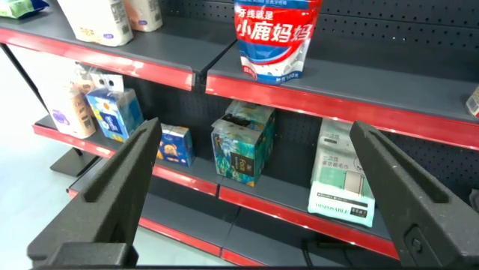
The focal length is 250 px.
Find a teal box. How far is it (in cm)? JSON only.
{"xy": [241, 142], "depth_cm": 65.6}
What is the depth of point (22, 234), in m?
1.083
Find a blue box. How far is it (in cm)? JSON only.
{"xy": [112, 112], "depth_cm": 78.7}
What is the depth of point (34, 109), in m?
1.627
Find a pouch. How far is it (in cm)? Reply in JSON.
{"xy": [273, 37], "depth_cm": 42.9}
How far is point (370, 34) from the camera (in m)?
0.630
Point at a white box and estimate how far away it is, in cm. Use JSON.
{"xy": [343, 180], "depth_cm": 69.8}
